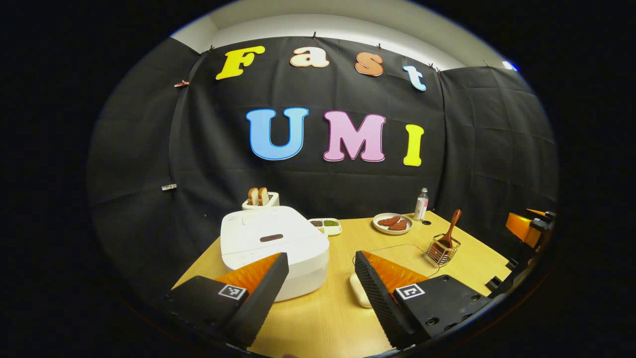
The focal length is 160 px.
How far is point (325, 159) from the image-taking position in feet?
2.64

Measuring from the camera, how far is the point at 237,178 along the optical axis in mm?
751

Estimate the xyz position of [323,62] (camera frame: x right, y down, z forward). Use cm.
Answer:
(2.7, -79.3, 67.5)

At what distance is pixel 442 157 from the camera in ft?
2.54

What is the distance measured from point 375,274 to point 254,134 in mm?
814

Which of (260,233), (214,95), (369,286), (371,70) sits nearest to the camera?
(369,286)

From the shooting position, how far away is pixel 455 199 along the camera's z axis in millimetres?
721

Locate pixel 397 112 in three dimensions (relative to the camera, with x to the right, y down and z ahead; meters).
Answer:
(0.464, -0.476, 0.776)

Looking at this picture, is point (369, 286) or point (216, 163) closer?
point (369, 286)

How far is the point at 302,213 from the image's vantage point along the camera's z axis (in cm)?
83.9

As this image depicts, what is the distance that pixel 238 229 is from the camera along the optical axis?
1.116 ft

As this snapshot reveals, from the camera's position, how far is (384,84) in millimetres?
752

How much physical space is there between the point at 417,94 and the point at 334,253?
3.760ft

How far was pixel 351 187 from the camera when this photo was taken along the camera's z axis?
0.84m

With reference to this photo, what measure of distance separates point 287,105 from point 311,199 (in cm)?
57.6

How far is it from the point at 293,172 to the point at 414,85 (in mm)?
1037
